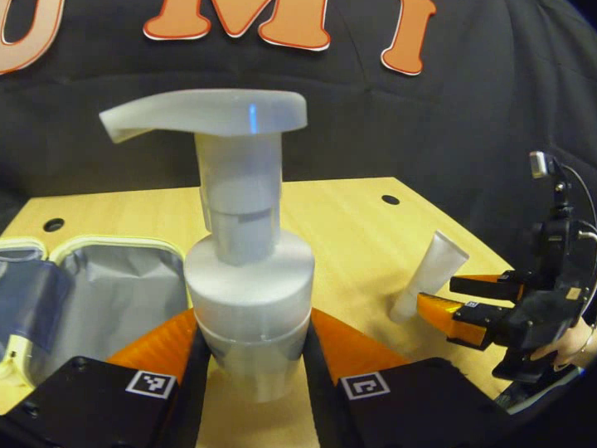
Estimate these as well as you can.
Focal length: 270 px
**Pick the nearer of the spot at pixel <430, 94> and the spot at pixel <62, 123>.**
the spot at pixel <62, 123>

**Find the real distance, not the image one, between the spot at pixel <62, 123> and the spot at pixel <430, 94>.**
approximately 102.7 centimetres

**Seen from the camera, which is farther off, the spot at pixel <314, 187> or the spot at pixel <362, 111>?**
the spot at pixel <314, 187>

